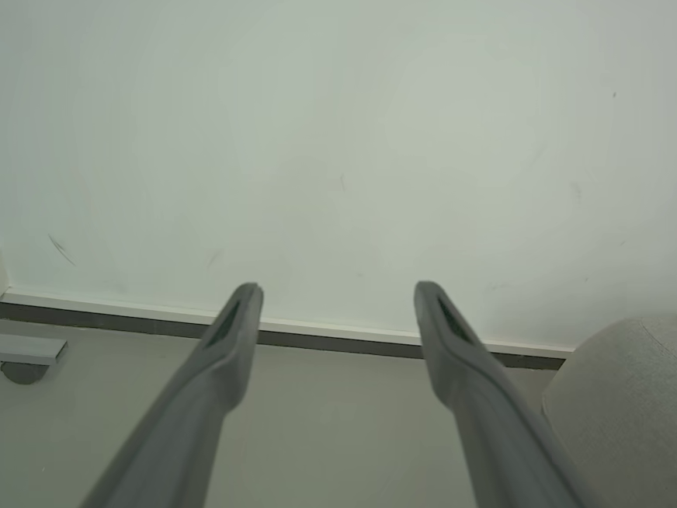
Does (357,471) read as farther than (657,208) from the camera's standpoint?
No

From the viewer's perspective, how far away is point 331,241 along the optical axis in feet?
2.29

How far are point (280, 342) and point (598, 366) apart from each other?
569 mm

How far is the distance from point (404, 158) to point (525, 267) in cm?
35.3

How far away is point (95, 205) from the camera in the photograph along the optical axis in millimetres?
620

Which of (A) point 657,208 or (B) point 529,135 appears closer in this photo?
(B) point 529,135

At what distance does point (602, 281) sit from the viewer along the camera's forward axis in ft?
2.65

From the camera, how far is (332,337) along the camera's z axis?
31.89 inches

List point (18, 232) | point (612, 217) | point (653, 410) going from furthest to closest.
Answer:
point (612, 217), point (18, 232), point (653, 410)

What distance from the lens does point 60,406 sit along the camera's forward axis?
58.1cm

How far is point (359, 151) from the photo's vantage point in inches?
24.45

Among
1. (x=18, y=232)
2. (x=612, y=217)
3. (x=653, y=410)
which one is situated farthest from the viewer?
(x=612, y=217)

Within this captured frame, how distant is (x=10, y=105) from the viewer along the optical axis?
0.54 meters

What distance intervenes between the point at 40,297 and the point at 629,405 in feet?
3.21

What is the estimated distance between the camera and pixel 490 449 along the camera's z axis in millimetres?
64

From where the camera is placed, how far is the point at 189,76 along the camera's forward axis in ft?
1.78

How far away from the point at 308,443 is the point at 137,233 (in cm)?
46.8

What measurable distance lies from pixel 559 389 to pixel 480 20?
59.0 centimetres

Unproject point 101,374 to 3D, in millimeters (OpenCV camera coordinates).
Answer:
(-423, 214, 650)

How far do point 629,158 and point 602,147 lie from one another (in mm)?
61

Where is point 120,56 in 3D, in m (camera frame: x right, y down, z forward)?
(-0.306, -0.279, 0.521)

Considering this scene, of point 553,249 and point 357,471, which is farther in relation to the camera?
point 553,249

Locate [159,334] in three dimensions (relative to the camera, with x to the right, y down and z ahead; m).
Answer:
(-0.367, 0.165, 0.760)
